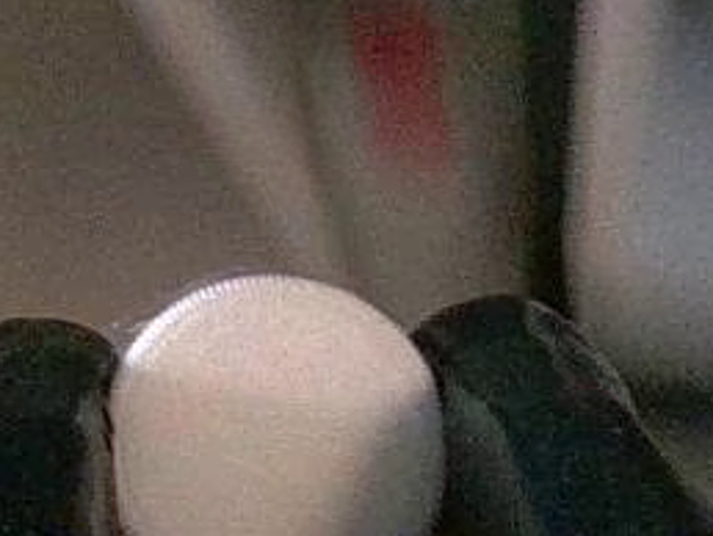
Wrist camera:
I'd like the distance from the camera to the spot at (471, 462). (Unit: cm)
Approximately 8 centimetres.

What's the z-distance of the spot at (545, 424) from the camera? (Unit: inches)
Approximately 3 inches.

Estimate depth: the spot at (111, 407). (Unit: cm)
Approximately 9 centimetres.

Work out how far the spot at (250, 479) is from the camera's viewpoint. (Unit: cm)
Approximately 8 centimetres.

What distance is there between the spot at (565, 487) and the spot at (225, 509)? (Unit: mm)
Approximately 26 millimetres.

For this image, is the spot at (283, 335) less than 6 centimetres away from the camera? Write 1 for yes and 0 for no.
0

